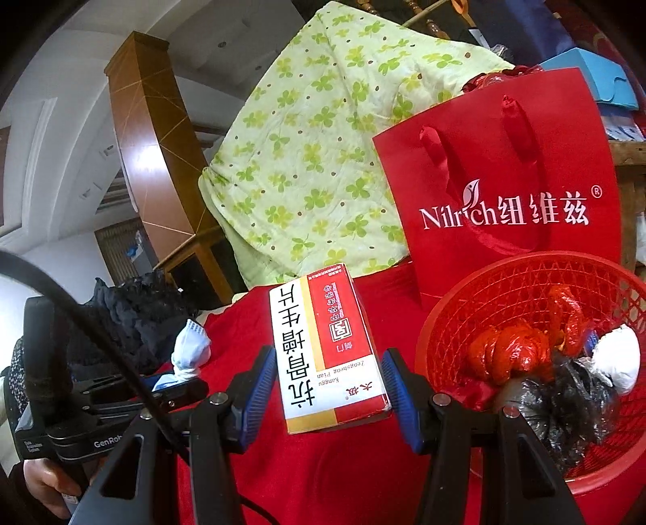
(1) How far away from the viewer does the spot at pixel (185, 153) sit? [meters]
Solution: 1.133 m.
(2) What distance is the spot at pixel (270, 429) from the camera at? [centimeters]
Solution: 34.3 cm.
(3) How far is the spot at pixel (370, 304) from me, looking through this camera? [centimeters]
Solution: 60.7 cm.
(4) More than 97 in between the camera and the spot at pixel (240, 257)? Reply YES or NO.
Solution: NO.
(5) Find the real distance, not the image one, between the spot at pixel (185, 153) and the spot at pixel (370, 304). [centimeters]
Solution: 134.8 cm.
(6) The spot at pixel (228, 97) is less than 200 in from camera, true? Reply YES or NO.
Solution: YES.
